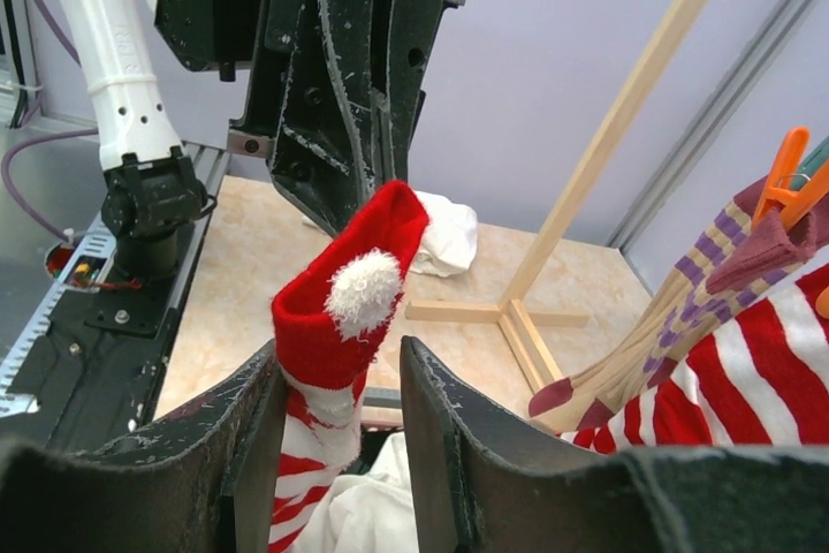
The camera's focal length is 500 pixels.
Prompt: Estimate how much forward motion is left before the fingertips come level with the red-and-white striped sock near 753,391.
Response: 27 millimetres

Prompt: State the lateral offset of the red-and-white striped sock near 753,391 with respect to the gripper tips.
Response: 187 millimetres to the right

